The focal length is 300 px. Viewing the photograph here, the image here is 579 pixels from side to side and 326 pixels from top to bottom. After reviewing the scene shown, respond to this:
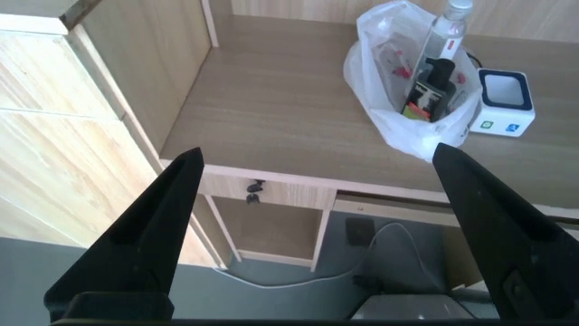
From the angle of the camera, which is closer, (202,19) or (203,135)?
(203,135)

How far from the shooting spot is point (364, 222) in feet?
3.799

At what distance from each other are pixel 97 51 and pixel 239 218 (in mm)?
717

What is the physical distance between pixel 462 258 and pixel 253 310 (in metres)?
0.689

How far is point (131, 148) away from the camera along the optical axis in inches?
17.87

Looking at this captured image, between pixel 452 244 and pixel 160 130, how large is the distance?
3.247ft

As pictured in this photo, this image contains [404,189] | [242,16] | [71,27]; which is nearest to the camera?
[71,27]

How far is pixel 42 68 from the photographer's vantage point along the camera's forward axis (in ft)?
1.121

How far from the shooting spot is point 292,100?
0.579m

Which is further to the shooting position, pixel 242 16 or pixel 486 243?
pixel 242 16

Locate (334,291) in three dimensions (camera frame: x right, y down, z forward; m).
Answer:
(0.152, 0.410, 1.016)

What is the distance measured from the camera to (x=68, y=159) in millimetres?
507

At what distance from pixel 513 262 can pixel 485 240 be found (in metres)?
0.013

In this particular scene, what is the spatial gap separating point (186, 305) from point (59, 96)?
0.821 metres

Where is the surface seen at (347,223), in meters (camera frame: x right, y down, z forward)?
(0.225, 0.208, 1.156)

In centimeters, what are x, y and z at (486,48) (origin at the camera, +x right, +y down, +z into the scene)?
(44.6, -27.1, 68.2)

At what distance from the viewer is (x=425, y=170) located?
1.605 feet

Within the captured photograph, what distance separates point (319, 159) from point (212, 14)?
0.377 m

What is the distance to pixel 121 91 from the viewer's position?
1.260 ft

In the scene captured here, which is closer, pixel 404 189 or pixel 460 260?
pixel 404 189

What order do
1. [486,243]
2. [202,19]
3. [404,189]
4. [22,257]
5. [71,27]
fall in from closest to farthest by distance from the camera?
[486,243], [71,27], [404,189], [202,19], [22,257]

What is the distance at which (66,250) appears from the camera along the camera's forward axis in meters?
1.106

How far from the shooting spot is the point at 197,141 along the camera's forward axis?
518mm
